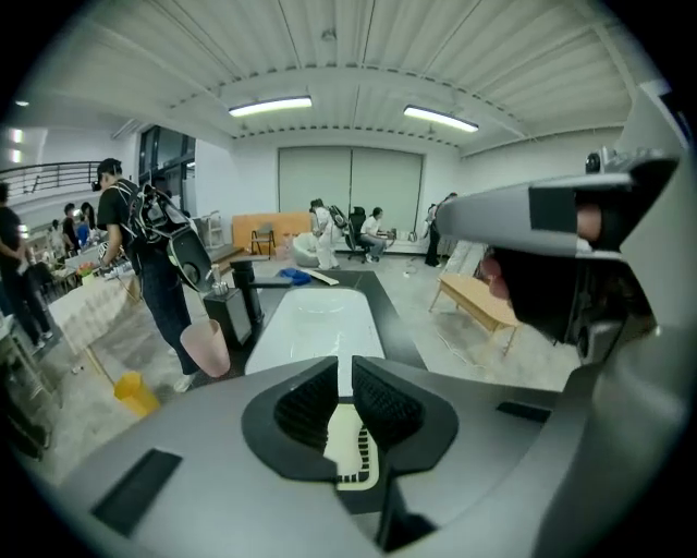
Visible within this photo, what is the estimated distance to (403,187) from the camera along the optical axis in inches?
157.87

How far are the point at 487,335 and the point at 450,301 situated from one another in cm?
79.5

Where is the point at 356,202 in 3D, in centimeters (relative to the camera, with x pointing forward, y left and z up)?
(409.7, -23.0, 195.4)

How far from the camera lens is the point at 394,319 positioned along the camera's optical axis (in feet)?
1.649

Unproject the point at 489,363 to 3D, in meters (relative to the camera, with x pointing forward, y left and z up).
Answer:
(1.227, -1.407, -0.865)

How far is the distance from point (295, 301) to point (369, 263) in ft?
10.899

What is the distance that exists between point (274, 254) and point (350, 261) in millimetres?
1977

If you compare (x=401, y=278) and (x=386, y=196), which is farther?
(x=386, y=196)

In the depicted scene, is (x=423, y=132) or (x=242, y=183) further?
(x=242, y=183)

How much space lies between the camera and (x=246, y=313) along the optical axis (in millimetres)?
390

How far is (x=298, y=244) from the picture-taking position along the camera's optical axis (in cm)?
343.1

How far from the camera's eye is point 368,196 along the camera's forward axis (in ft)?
13.338

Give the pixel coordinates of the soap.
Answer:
[354, 453]

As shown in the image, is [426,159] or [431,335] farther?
[426,159]

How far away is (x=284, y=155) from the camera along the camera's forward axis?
348.9 cm

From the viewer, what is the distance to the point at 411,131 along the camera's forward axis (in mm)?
3068

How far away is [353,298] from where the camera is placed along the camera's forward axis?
605mm

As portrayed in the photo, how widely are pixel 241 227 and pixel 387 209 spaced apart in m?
3.991
